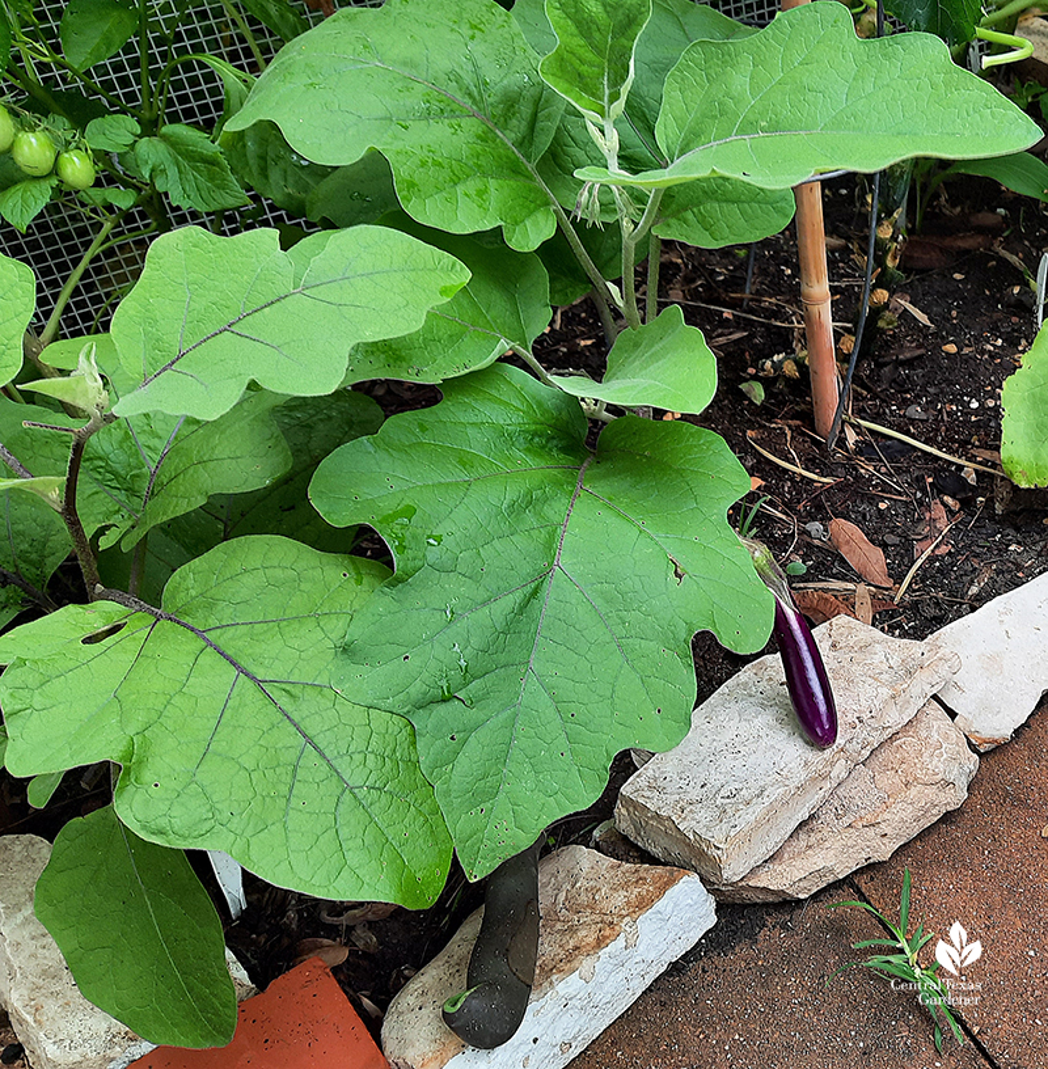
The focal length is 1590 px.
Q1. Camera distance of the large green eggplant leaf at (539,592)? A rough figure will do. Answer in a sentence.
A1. It's roughly 945 mm from the lens.

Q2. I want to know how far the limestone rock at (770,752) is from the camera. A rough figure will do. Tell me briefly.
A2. Approximately 1090 mm.

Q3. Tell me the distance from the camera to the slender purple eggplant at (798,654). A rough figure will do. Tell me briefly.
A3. Maybe 1057 mm.

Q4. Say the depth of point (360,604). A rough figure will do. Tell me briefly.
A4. About 939 mm.

